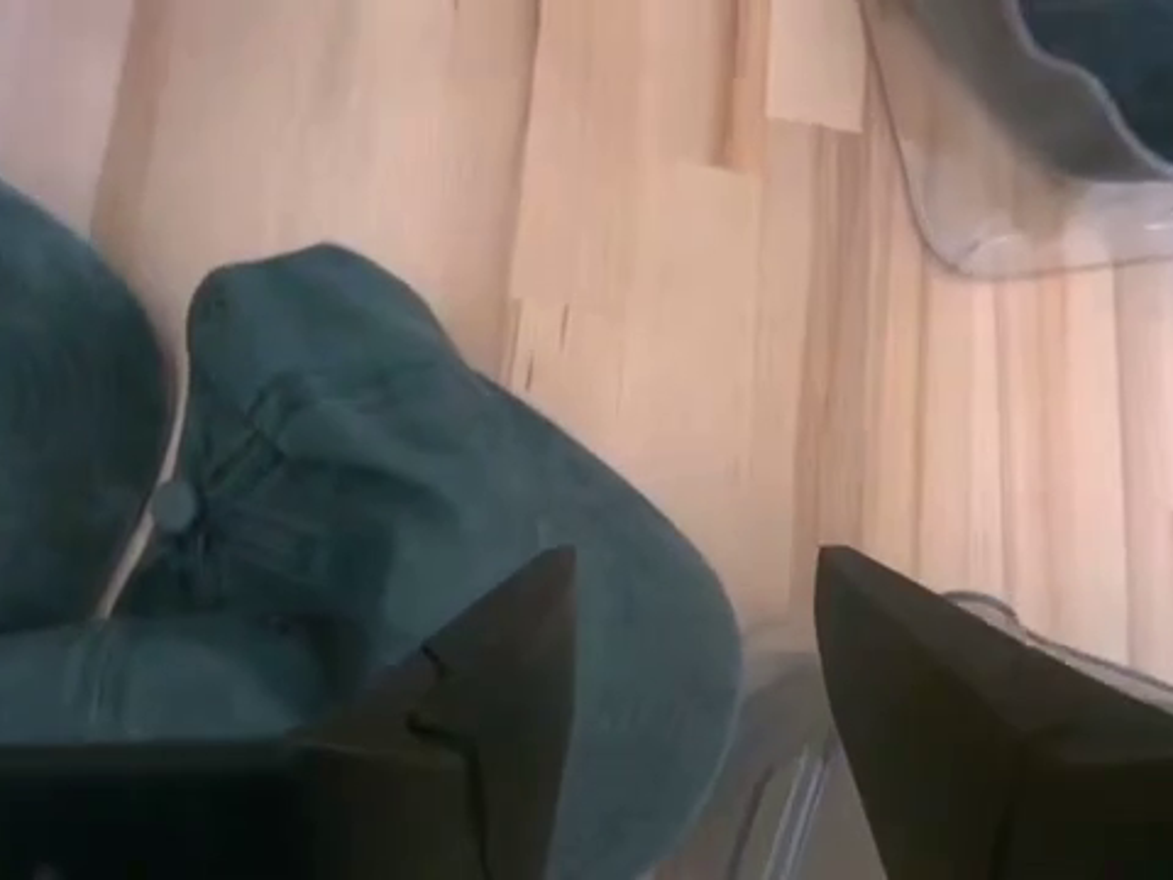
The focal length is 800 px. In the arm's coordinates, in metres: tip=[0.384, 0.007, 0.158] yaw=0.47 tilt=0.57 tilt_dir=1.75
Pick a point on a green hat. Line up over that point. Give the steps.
Green hat: pixel (377, 485)
Spot straight below the gripper: (574, 588)
Error right in the image ≈ -0.059 m
Error up in the image ≈ 0.025 m
Image right, in the arm's axes = (cos(yaw), sin(yaw)) = (cos(0.47), sin(0.47)) = (0.892, 0.453)
Image up, in the arm's axes = (-sin(yaw), cos(yaw)) = (-0.453, 0.892)
Move = error right * image right + error up * image up = -0.059 * (0.892, 0.453) + 0.025 * (-0.453, 0.892) = (-0.064, -0.004) m
Goal = tip + move = (0.384, 0.007) + (-0.064, -0.004) = (0.320, 0.003) m
Length of the move = sqrt((-0.064)^2 + (-0.004)^2) = 0.064 m
Lined up before moving (within 0.02 m)? 0.064 >= 0.02, so no
